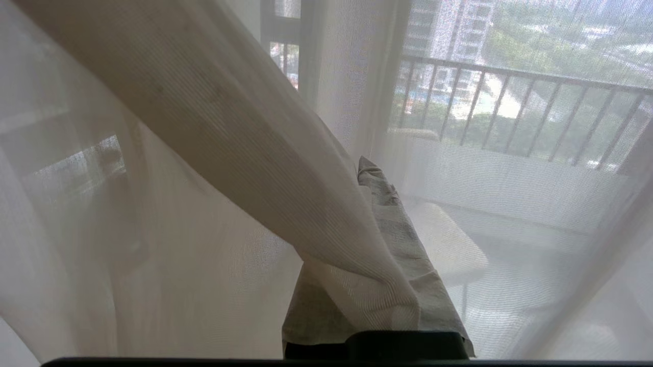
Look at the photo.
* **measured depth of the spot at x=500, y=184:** 41.0 centimetres
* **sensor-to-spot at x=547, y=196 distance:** 40.9 centimetres
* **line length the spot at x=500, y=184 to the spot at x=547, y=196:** 5.9 centimetres
